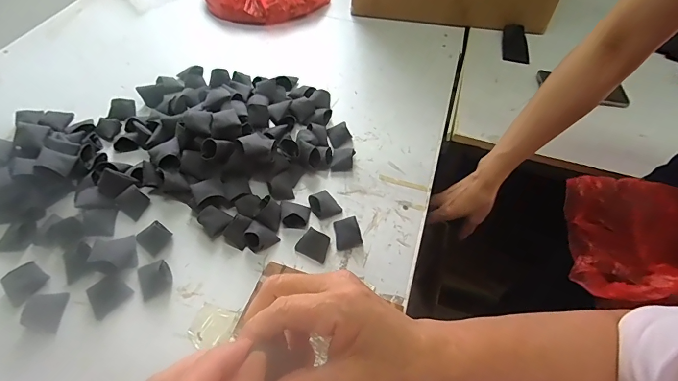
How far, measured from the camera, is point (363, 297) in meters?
0.21

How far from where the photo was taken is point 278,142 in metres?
0.61

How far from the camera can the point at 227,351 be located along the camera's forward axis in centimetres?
19.5

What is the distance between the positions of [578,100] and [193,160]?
53.9 cm

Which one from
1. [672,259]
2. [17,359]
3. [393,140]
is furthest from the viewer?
[393,140]

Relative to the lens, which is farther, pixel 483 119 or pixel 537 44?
pixel 537 44

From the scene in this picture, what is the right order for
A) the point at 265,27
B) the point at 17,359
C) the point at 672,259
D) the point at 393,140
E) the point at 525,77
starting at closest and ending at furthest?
1. the point at 17,359
2. the point at 672,259
3. the point at 393,140
4. the point at 525,77
5. the point at 265,27

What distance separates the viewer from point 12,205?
52.4 cm

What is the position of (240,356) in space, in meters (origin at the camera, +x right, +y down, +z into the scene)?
(-0.050, 0.084, 0.197)

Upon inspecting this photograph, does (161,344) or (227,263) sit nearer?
(161,344)

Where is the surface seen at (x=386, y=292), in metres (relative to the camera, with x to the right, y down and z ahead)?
(0.061, 0.129, 0.493)

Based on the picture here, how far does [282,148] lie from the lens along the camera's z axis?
0.59 m

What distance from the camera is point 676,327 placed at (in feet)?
0.86

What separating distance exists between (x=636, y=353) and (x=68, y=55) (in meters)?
0.97

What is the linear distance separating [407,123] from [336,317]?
54.0 cm

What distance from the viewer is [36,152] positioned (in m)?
0.55

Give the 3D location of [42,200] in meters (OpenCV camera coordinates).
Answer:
(-0.411, 0.014, 0.538)

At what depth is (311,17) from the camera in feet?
2.92

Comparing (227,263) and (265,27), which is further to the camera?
(265,27)

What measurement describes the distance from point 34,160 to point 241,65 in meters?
0.41

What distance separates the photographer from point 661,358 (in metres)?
0.25

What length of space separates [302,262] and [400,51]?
54.7cm

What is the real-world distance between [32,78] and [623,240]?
3.296 ft
